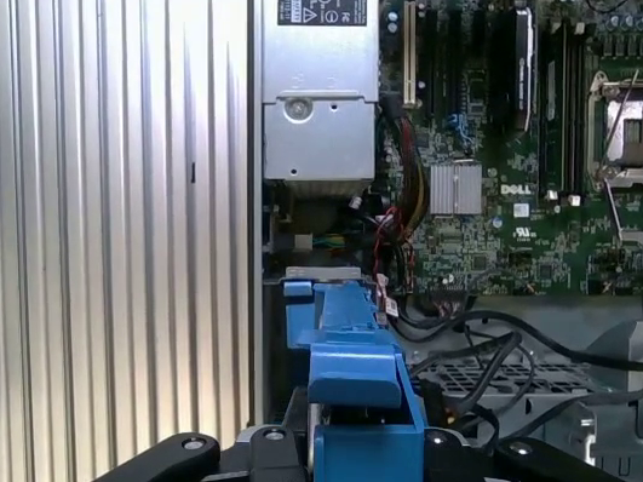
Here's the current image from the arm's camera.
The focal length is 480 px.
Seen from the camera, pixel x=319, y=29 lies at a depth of 27.3 cm.
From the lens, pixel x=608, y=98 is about 41.9 cm away.
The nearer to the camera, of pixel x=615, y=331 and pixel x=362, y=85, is pixel x=362, y=85.
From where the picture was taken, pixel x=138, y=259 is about 43.5 cm away.
